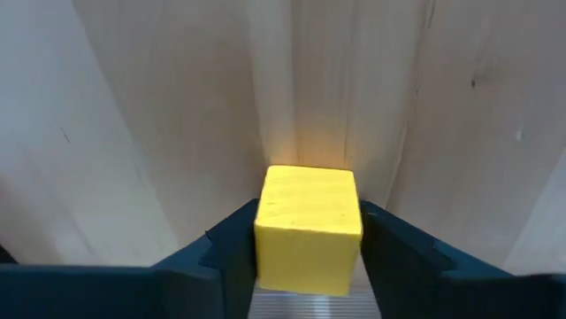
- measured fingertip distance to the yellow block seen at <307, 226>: 3cm
